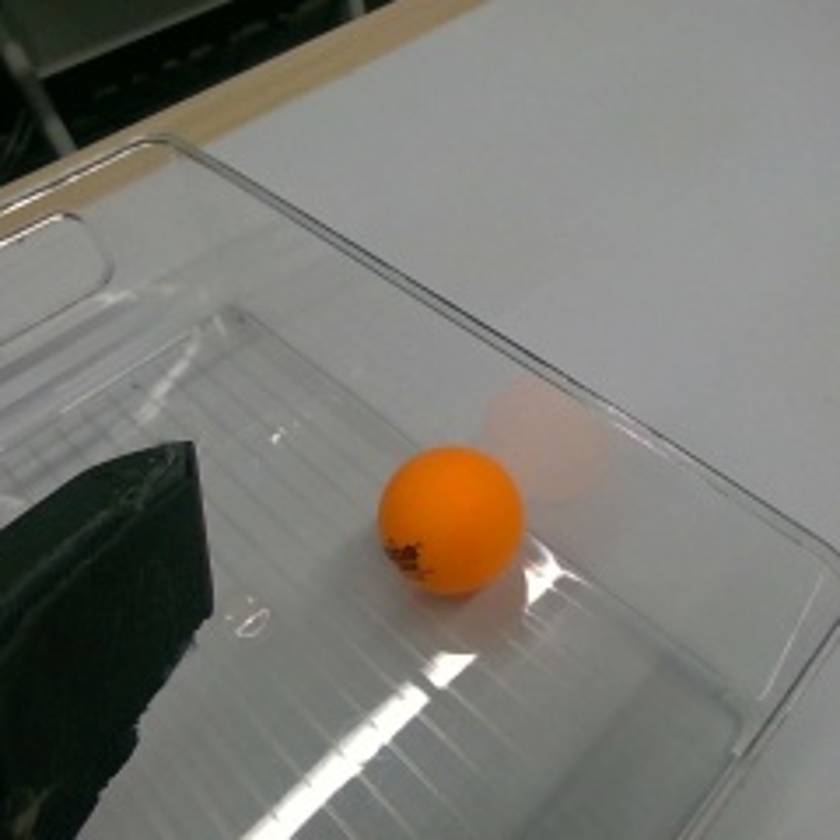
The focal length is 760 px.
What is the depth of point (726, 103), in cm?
40.0
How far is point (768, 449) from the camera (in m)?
0.26
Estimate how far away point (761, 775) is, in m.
0.19
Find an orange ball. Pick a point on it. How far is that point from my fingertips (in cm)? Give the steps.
Where the fingertips would meet: at (575, 470), depth ≈ 11.4 cm
Orange ball: at (453, 519), depth ≈ 20.1 cm
Ahead = object depth − fingertip depth = 20.1 − 11.4 = 8.7 cm
Right of the fingertips ≈ -2.5 cm
Down from the fingertips ≈ 1.9 cm
Straight-line distance = √(ahead² + right² + down²) = √(8.7² + (-2.5)² + 1.9²) = 9.2 cm
